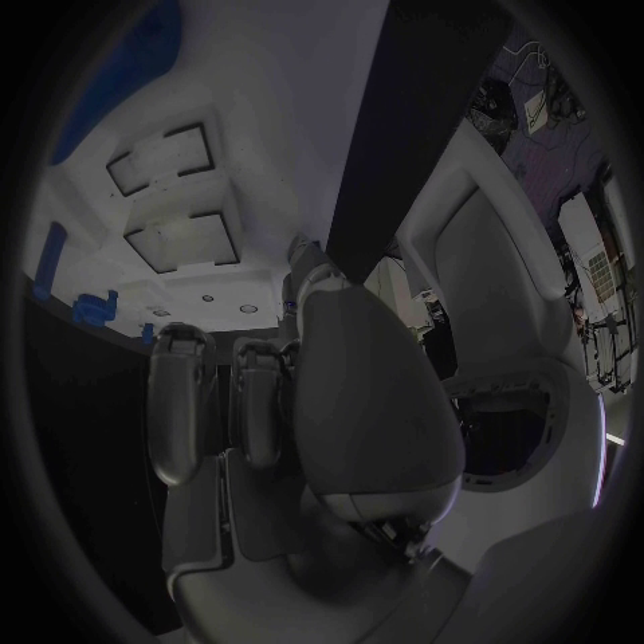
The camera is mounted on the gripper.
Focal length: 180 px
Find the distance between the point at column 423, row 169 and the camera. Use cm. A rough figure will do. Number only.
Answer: 9
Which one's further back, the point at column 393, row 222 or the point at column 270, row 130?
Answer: point at column 393, row 222
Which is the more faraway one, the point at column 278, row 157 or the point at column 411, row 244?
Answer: point at column 411, row 244
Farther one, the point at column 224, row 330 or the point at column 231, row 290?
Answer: point at column 224, row 330
